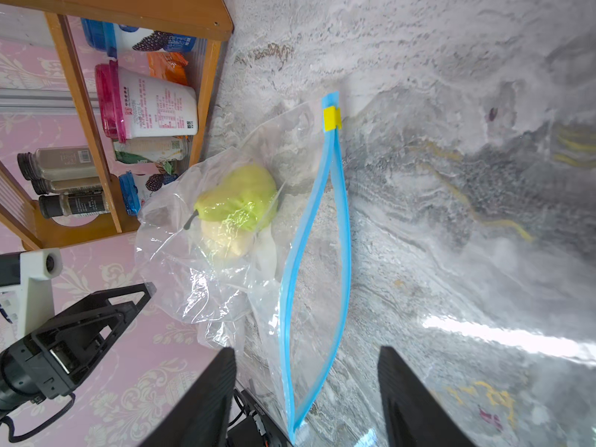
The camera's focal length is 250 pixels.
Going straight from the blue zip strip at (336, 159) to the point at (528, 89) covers 11 centimetres.
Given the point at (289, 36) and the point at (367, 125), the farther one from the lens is the point at (289, 36).
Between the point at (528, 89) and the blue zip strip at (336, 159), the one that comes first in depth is the point at (528, 89).
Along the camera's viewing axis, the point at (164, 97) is 35 centimetres out.
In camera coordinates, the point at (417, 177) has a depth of 15 centimetres.
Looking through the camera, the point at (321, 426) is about 31 centimetres away.
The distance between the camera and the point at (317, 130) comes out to 21 centimetres.
